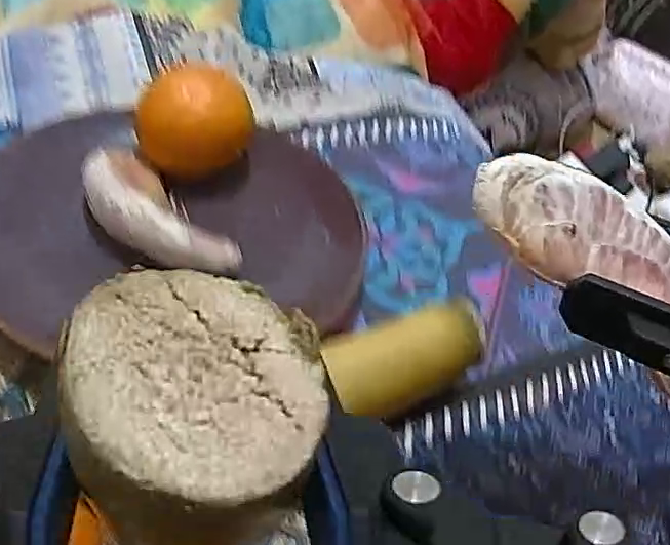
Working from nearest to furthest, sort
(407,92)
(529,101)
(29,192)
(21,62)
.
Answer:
1. (29,192)
2. (21,62)
3. (407,92)
4. (529,101)

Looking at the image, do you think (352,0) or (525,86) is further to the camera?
(525,86)

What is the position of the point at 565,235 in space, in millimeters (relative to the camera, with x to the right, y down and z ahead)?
(70, -9, 180)

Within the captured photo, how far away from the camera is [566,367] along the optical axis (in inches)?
12.10

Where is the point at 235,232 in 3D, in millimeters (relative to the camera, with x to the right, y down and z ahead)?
(-49, -20, 309)

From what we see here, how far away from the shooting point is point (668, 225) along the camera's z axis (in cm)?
20.7

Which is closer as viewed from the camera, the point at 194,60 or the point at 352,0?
the point at 194,60

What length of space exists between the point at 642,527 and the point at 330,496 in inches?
9.20

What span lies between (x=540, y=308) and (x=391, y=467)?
266 millimetres

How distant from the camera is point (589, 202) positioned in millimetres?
184

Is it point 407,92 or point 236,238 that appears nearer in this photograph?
point 236,238

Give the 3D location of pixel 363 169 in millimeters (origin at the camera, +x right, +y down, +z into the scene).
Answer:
(18, -62, 384)

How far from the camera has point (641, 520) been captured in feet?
0.817

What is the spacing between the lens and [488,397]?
0.926 ft

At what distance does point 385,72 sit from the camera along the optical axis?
64.8cm

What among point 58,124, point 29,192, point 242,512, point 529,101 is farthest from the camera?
point 529,101

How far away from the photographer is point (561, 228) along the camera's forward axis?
7.10 inches

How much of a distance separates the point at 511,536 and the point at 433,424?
18.5 centimetres

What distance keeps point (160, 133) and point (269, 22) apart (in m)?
0.375

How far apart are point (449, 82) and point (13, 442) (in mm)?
695

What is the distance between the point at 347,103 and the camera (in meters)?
0.424

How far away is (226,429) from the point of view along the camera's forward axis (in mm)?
75

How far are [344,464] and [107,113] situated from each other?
0.306 meters
